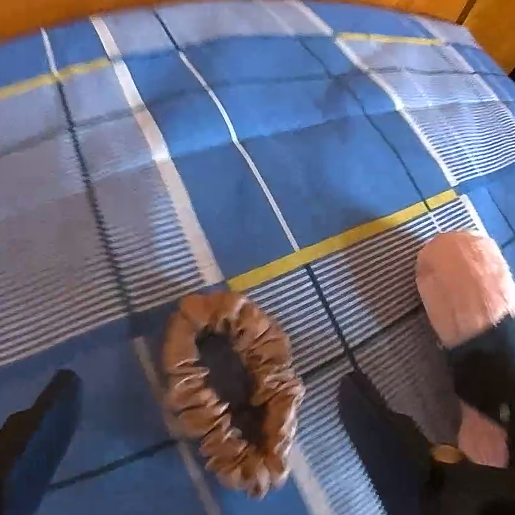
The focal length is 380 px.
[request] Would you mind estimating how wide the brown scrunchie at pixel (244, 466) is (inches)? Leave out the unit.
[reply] 2.1
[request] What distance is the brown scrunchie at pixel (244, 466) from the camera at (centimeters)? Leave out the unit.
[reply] 11.5
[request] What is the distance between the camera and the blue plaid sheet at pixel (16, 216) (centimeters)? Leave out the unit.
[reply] 15.6
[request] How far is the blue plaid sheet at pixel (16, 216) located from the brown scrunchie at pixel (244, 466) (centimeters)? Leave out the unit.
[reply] 14.1
